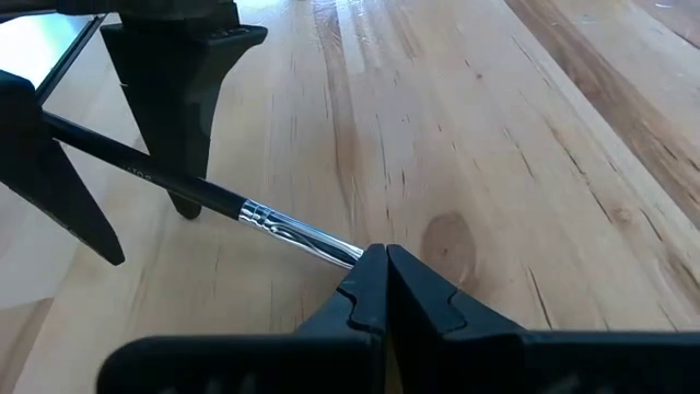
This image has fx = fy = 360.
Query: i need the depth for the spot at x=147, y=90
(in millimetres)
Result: 121 mm, roughly.
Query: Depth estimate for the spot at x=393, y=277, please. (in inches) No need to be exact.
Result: The spot at x=393, y=277 sits about 3 in away.
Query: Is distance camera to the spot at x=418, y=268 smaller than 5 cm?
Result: no
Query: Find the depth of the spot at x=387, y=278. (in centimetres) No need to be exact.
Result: That's 8 cm.
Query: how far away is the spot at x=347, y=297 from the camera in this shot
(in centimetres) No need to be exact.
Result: Estimated at 7 cm.
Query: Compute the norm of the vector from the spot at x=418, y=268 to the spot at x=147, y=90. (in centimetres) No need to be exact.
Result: They're about 11 cm apart.
